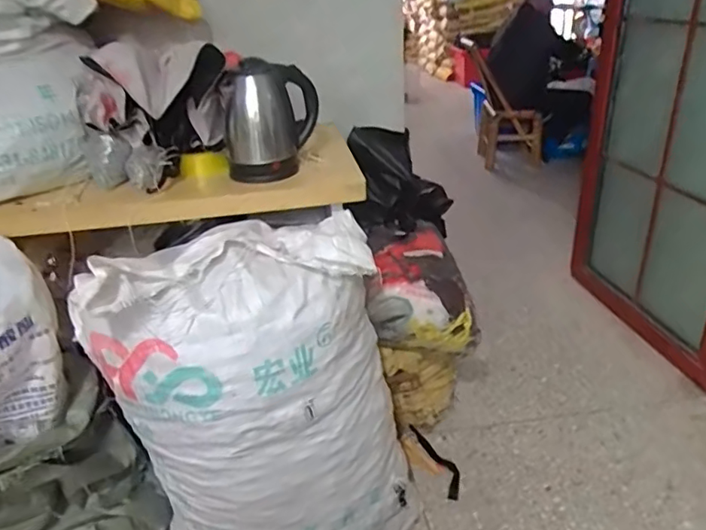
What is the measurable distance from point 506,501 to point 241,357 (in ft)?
2.710

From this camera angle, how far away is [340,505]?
41.89 inches

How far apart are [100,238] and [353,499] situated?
819mm

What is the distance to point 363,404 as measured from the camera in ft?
3.431

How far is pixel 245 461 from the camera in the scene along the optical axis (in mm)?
974

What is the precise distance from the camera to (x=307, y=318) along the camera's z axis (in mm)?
973

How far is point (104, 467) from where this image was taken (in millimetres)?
1172

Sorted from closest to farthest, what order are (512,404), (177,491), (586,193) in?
(177,491) → (512,404) → (586,193)

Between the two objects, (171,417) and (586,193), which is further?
(586,193)

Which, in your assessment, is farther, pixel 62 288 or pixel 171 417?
pixel 62 288

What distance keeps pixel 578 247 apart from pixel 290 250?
1.595 m

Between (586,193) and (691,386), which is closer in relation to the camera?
(691,386)

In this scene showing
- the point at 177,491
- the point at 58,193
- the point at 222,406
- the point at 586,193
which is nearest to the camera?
the point at 222,406

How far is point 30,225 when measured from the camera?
1157 mm

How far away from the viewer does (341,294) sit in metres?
1.004

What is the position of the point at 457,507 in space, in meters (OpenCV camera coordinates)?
(0.251, 0.584, 1.349)

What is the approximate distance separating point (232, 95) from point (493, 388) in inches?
45.18

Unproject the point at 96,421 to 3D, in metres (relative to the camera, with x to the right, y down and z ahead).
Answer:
(-0.495, 0.302, 1.083)

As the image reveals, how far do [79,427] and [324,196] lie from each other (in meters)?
0.655

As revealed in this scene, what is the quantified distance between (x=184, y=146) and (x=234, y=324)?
52.6cm

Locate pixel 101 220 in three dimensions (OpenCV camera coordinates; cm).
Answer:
(-51.8, -9.1, 115.4)

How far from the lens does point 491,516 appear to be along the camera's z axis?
1.331 m

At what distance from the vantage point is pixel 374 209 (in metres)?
1.491
